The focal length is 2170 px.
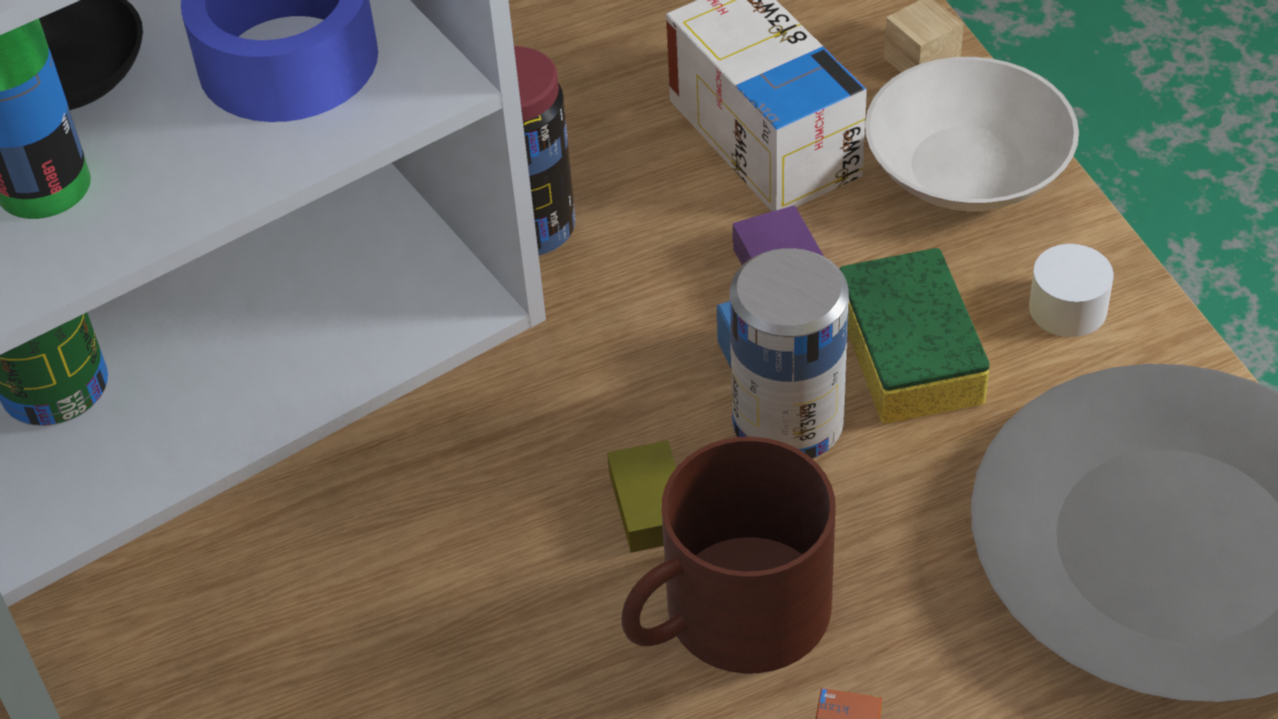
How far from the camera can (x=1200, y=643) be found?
1181 mm

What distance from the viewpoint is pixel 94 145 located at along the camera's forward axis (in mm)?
1197

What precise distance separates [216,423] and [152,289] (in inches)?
4.90

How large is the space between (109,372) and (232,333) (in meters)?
0.078

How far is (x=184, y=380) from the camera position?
1330 millimetres

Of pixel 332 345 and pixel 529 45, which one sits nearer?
pixel 332 345

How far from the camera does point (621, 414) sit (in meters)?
1.310

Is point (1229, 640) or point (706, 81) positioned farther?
point (706, 81)

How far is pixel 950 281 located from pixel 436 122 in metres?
0.334

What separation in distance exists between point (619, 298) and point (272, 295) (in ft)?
0.719

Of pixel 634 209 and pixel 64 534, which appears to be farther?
pixel 634 209

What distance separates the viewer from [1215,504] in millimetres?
1242

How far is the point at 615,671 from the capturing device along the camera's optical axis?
119.2cm

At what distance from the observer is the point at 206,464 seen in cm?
128.6

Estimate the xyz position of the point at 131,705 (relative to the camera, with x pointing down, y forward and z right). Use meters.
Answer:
(0.190, 1.192, -0.278)

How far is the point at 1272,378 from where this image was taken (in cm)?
246.3

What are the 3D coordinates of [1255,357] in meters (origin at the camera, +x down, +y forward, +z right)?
(-0.003, 2.484, 0.705)
